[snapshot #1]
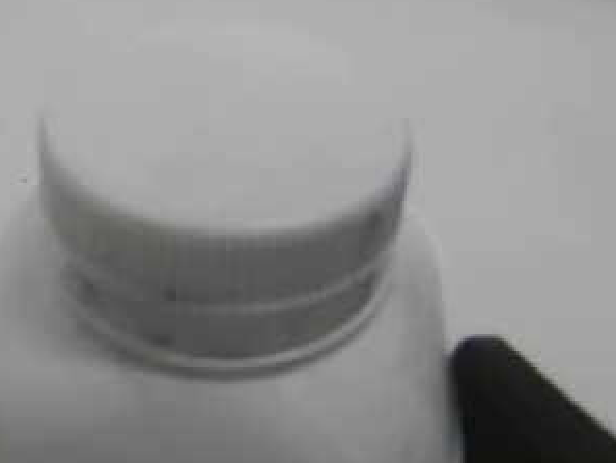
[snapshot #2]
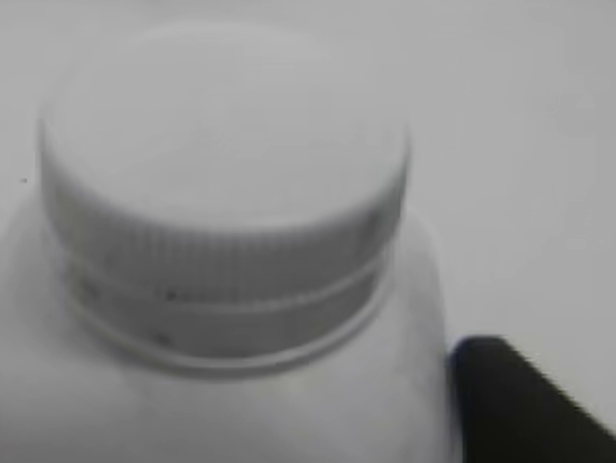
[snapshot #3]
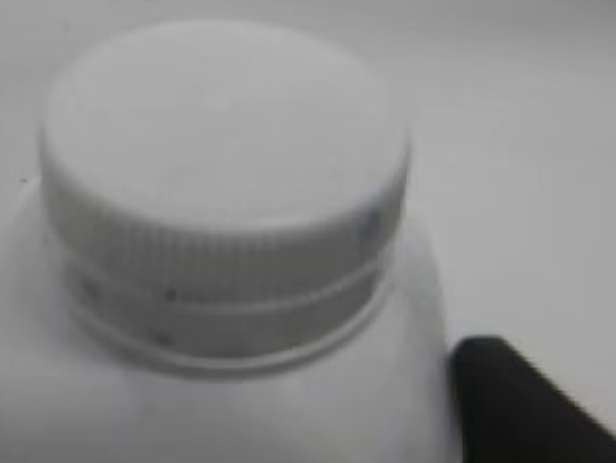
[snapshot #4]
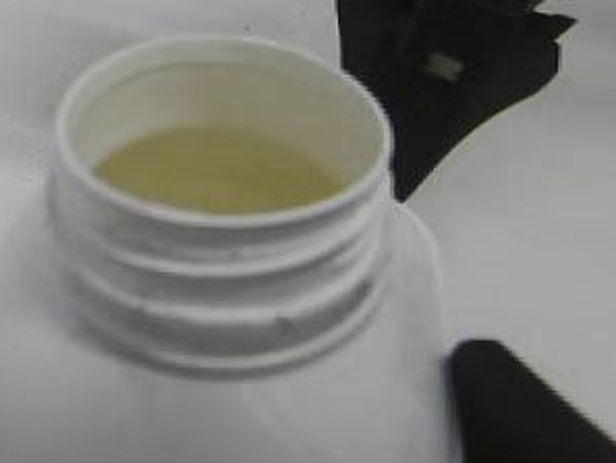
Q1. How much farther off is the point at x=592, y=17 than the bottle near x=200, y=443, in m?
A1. The point at x=592, y=17 is 0.297m farther back.

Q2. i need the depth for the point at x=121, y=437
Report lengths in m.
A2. Looks like 0.098m.

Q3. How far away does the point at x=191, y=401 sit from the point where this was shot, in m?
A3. I'd estimate 0.099m.

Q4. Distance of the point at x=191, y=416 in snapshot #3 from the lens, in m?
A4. 0.103m.

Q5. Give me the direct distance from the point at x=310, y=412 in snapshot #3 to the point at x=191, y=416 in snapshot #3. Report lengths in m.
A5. About 0.012m apart.

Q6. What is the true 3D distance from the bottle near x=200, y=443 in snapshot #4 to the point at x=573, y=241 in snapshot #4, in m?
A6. That's roughly 0.211m.

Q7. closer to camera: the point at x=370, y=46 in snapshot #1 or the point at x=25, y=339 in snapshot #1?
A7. Pretty sure it's the point at x=25, y=339 in snapshot #1.

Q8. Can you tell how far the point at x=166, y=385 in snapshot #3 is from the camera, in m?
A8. Estimated at 0.104m.

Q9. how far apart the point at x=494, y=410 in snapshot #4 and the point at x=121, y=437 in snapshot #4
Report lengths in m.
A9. They're about 0.037m apart.

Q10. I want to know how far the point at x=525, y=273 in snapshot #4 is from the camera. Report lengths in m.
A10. Roughly 0.279m from the viewpoint.

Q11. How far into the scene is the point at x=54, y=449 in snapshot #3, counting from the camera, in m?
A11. Looks like 0.104m.

